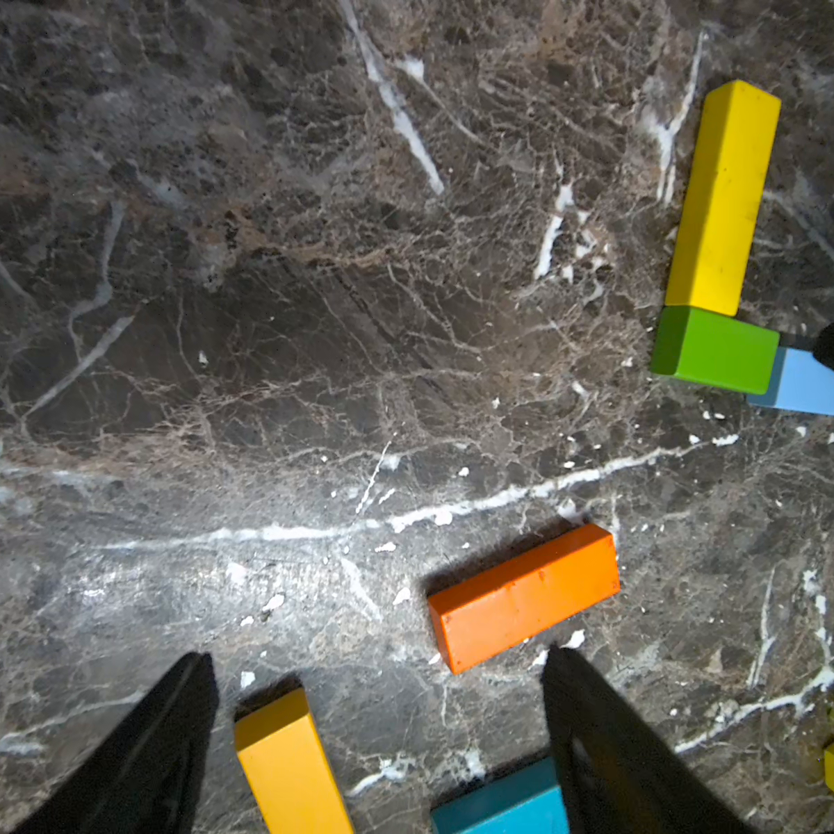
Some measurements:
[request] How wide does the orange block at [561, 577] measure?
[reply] Something like 3.3 centimetres.
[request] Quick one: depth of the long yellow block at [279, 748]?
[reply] 17.8 centimetres, roughly.
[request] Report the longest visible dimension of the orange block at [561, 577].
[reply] It measures roughly 9.1 centimetres.
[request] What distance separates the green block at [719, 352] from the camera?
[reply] Roughly 21.5 centimetres from the viewpoint.
